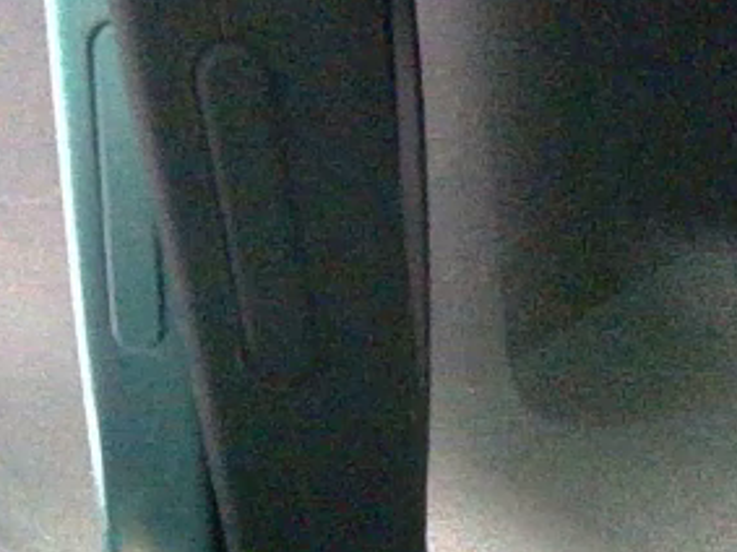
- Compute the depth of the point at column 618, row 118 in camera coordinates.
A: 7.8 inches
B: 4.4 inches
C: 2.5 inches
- B
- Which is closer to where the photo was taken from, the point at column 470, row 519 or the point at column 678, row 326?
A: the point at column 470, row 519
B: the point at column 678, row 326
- B
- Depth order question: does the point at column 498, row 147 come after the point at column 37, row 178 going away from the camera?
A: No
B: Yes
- A
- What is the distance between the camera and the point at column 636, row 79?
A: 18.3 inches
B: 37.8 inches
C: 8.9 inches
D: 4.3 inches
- D
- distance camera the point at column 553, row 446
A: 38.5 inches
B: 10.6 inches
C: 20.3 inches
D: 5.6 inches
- D
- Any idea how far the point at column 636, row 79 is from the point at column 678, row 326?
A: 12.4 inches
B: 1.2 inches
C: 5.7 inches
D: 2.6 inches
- B
